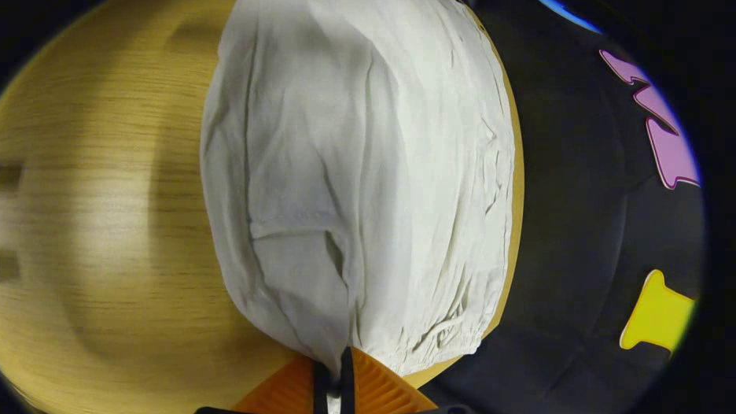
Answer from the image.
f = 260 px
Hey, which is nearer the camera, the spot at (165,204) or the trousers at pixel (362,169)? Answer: the spot at (165,204)
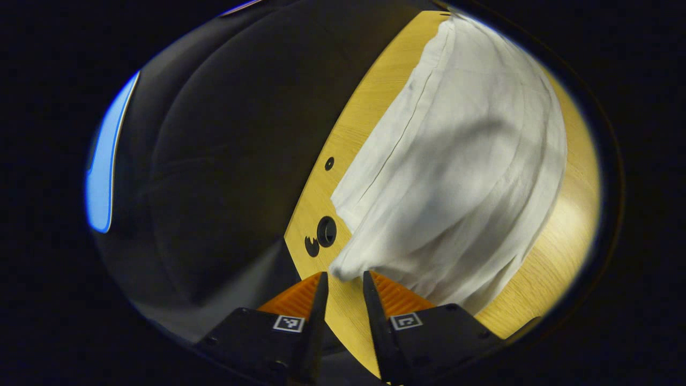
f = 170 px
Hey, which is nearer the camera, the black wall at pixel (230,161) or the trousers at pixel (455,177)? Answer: the trousers
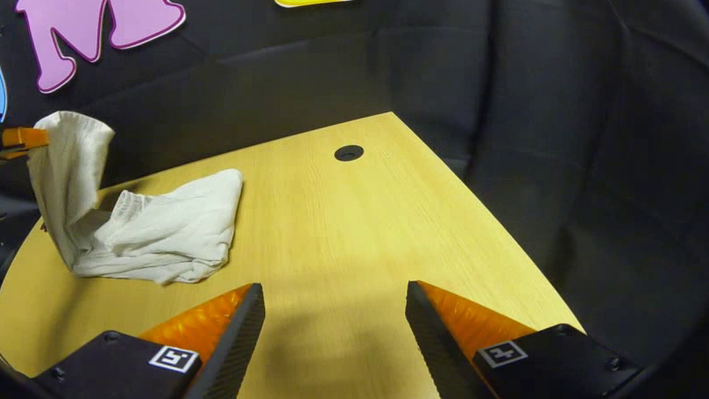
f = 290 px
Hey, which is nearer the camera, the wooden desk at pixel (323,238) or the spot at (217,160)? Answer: the wooden desk at pixel (323,238)
